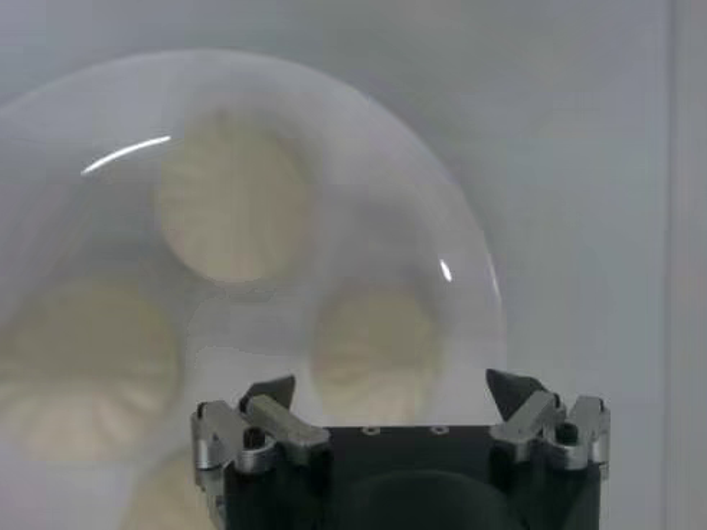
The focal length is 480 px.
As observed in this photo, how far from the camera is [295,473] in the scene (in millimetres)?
144

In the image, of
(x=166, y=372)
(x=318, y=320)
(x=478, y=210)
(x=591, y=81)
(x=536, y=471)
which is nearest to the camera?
(x=536, y=471)

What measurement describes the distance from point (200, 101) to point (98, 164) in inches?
2.24

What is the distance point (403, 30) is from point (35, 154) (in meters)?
0.220

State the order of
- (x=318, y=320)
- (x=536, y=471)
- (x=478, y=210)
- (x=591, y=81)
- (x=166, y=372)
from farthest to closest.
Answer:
(x=591, y=81), (x=478, y=210), (x=318, y=320), (x=166, y=372), (x=536, y=471)

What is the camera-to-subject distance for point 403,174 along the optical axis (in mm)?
273

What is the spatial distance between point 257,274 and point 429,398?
127 mm

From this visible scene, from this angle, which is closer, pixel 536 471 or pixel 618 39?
pixel 536 471

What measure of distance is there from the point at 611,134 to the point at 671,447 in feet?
0.843

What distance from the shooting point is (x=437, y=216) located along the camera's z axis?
27.9cm

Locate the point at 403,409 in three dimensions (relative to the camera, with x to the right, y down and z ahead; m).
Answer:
(0.030, 0.087, 0.283)

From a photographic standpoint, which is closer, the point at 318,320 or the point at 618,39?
the point at 318,320

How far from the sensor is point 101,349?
23.3 centimetres

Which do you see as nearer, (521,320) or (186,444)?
(186,444)

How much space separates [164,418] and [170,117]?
150mm

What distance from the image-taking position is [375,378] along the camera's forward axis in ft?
0.918

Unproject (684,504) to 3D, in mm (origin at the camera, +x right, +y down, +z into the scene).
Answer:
(273, 198, 373)

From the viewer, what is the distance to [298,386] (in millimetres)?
268

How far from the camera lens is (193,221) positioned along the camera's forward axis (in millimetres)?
249

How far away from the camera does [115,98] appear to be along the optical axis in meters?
0.223

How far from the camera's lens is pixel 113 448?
0.233 meters

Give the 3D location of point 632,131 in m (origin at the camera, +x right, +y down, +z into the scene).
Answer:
(0.223, -0.106, 0.370)

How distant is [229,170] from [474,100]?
0.174m
